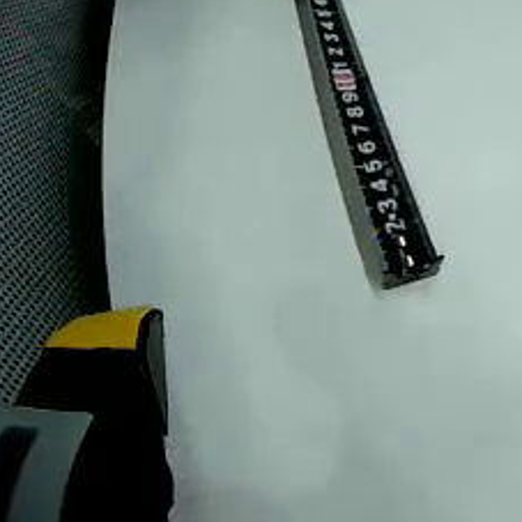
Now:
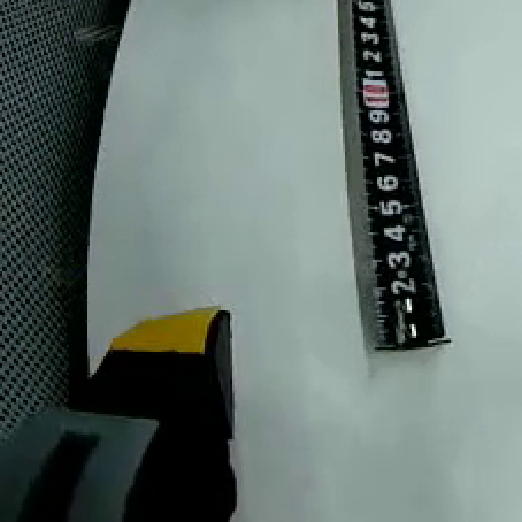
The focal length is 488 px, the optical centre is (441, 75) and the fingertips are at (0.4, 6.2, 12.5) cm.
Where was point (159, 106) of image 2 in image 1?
[154, 124]
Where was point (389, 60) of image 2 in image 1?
[351, 53]
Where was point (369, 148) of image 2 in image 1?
[347, 123]
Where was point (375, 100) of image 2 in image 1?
[345, 84]
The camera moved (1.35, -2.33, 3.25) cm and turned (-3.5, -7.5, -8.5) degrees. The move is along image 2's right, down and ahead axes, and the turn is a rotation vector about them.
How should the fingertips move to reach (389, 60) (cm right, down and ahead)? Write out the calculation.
In image 1: (351, 53)
Lens distortion: small
With the camera's turn undone = (351, 53) rotated by (3.5, 7.5, 8.5) degrees = (422, 15)
Parallax in y = 15 - 60 = -45 px
Pixels from centre = 15 - 75 = -60 px
Depth = (focal length * move down - pixels from centre * move ahead) / parallax = (488 * (-2.33) - (-60) * 3.25) / (-45) = (-1137.04 - (-195)) / (-45) = -942.04 / (-45) = 20.9 cm
Right of the camera = (x - centre x) * depth / focal length = (389 - 441) * 20.9 / 488 = -2.2 cm
Down from the camera = (y - centre y) * depth / focal length = (60 - 75) * 20.9 / 488 = -0.6 cm
Offset = (right, down, depth) - fingertips = (-2.2, -0.6, 20.9) - (0.4, 6.2, 12.5) = (-2.6, -6.8, 8.4) cm
Between the fingers? no
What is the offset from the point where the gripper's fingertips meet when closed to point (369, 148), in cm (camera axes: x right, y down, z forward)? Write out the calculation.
In image 1: (347, 123)
Lens distortion: small
With the camera's turn undone = (347, 123) rotated by (3.5, 7.5, 8.5) degrees = (408, 83)
Parallax in y = 83 - 148 = -65 px
Pixels from centre = 83 - 75 = 8 px
Depth = (focal length * move down - pixels from centre * move ahead) / parallax = (488 * (-2.33) - 8 * 3.25) / (-65) = (-1137.04 - 26) / (-65) = -1163.04 / (-65) = 17.9 cm
Right of the camera = (x - centre x) * depth / focal length = (369 - 441) * 17.9 / 488 = -2.6 cm
Down from the camera = (y - centre y) * depth / focal length = (148 - 75) * 17.9 / 488 = 2.7 cm
Offset = (right, down, depth) - fingertips = (-2.6, 2.7, 17.9) - (0.4, 6.2, 12.5) = (-3.0, -3.5, 5.4) cm
Between the fingers? no
